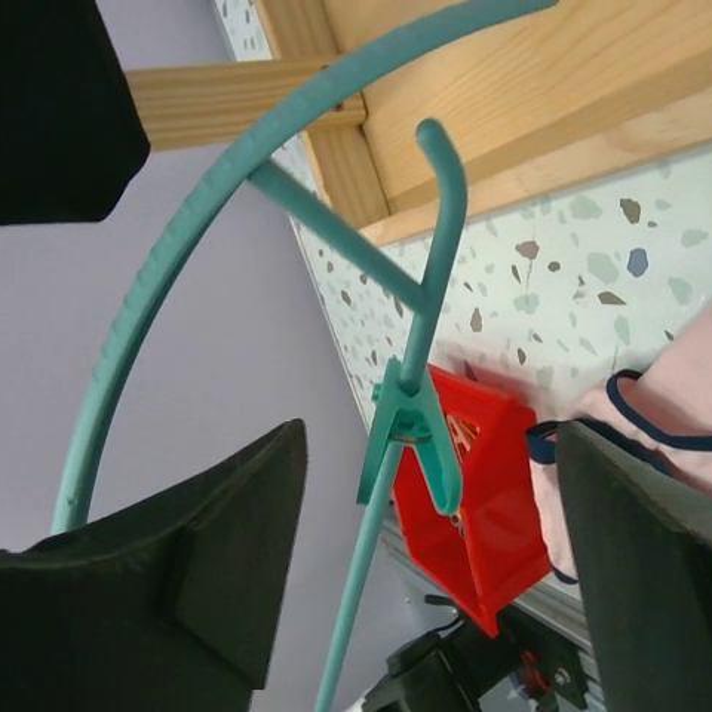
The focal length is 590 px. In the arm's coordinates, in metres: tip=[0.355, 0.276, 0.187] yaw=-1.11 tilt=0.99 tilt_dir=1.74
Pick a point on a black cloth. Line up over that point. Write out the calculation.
Black cloth: at (49, 147)
Going straight down, the gripper lands at: (432, 434)
Error right in the image ≈ -0.220 m
Error up in the image ≈ 0.030 m
Image right, in the arm's axes = (cos(yaw), sin(yaw)) = (cos(-1.11), sin(-1.11)) = (0.445, -0.896)
Image up, in the arm's axes = (-sin(yaw), cos(yaw)) = (0.896, 0.445)
Move = error right · image right + error up · image up = -0.220 · (0.445, -0.896) + 0.030 · (0.896, 0.445) = (-0.071, 0.210) m
New position = tip + move = (0.355, 0.276) + (-0.071, 0.210) = (0.284, 0.486) m
Distance to move = √((-0.071)² + 0.210²) = 0.222 m
Lined up before the move (within 0.02 m)? 0.222 ≥ 0.02, so no
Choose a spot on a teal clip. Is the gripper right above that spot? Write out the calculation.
Teal clip: at (410, 422)
Going straight down, the gripper lands at: (432, 434)
Error right in the image ≈ -0.008 m
Error up in the image ≈ 0.000 m
Image right, in the arm's axes = (cos(yaw), sin(yaw)) = (cos(-1.11), sin(-1.11)) = (0.445, -0.896)
Image up, in the arm's axes = (-sin(yaw), cos(yaw)) = (0.896, 0.445)
Move = error right · image right + error up · image up = -0.008 · (0.445, -0.896) + 0.000 · (0.896, 0.445) = (-0.004, 0.007) m
New position = tip + move = (0.355, 0.276) + (-0.004, 0.007) = (0.351, 0.283) m
Distance to move = √((-0.004)² + 0.007²) = 0.008 m
Lined up (within 0.02 m)? 0.008 < 0.02, so yes
